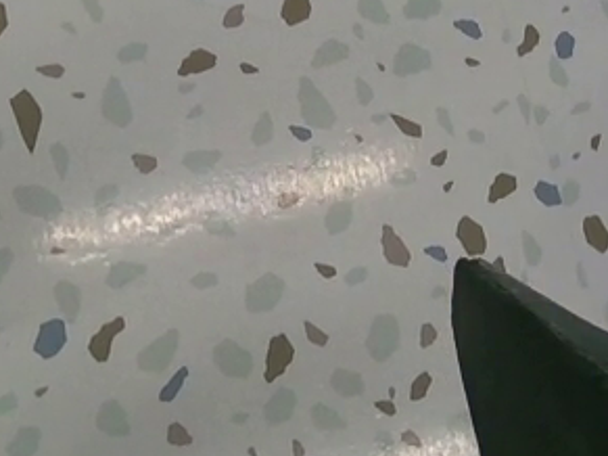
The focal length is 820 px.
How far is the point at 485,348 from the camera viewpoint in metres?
0.13

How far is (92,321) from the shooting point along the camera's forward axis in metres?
0.33

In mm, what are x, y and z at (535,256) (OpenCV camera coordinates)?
(112, 13, 406)

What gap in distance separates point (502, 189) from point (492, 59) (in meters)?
0.07

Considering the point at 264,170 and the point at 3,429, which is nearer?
the point at 3,429

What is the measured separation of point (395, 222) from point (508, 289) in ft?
0.85

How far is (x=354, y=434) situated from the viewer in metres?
0.36

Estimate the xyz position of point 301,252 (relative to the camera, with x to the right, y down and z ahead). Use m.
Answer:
(-0.001, 0.010, 0.366)

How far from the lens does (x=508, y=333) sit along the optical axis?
120 millimetres

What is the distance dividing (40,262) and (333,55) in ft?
0.54

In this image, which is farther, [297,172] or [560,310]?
[297,172]

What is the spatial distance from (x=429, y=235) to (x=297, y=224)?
0.213 feet

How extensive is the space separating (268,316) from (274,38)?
0.417 feet

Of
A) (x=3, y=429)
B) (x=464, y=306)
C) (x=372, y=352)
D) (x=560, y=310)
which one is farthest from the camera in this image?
(x=372, y=352)

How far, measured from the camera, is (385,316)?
0.38 metres

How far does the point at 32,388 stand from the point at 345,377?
132 millimetres

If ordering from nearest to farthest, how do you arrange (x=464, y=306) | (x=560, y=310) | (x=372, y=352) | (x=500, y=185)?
1. (x=560, y=310)
2. (x=464, y=306)
3. (x=372, y=352)
4. (x=500, y=185)

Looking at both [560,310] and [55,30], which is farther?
[55,30]

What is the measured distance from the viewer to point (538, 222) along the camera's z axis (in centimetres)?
40.8

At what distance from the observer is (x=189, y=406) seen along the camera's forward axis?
34.2 centimetres

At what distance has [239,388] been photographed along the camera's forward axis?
1.148ft

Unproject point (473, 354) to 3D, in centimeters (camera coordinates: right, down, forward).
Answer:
(2.8, 2.0, 13.9)

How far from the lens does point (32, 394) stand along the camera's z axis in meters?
0.32
